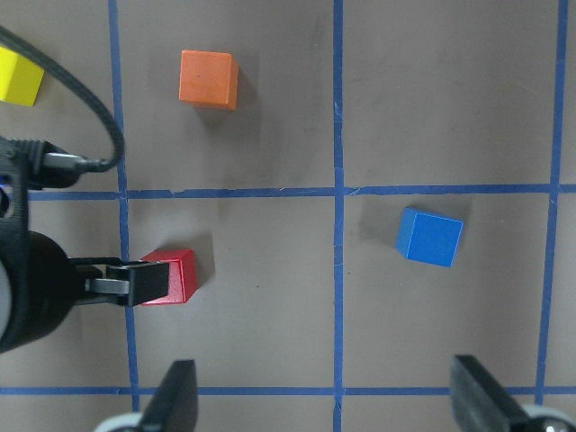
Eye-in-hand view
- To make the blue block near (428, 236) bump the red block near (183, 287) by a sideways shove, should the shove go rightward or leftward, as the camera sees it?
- Leftward.
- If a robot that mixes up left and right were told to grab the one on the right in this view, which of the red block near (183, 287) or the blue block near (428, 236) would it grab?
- The red block.
